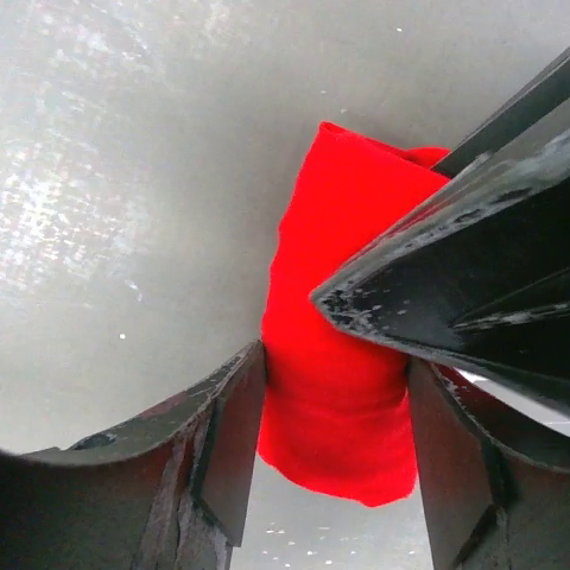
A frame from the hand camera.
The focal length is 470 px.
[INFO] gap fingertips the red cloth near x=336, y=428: 24 mm
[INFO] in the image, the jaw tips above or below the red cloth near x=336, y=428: above
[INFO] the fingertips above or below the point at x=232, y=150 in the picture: below
